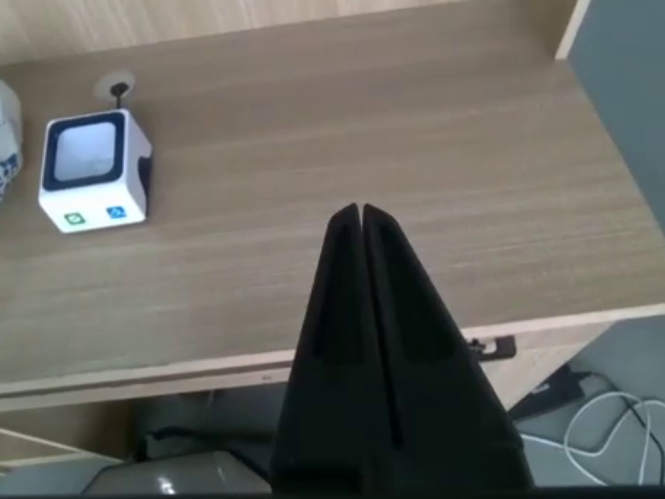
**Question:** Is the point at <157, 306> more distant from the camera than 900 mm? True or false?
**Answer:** False

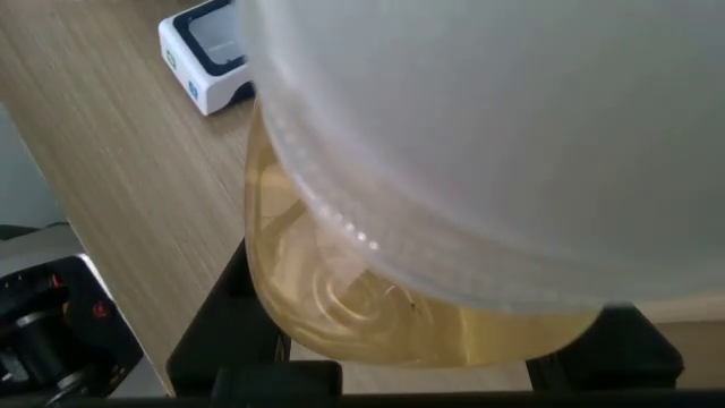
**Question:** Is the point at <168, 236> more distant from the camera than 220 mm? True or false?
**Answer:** True

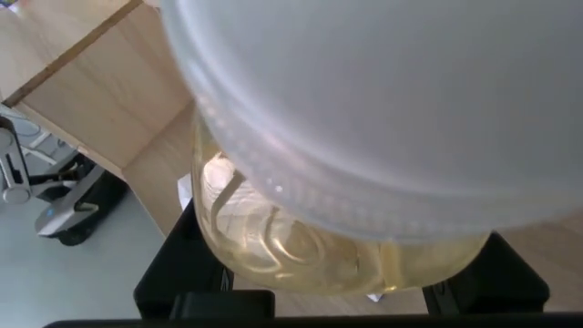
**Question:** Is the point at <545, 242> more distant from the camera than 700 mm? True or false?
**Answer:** False

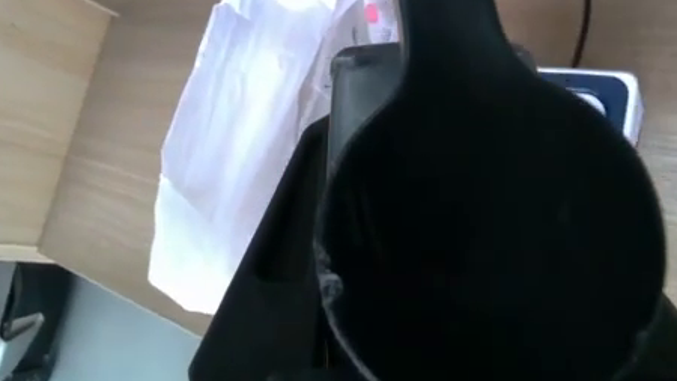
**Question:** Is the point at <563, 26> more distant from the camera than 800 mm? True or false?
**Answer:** False

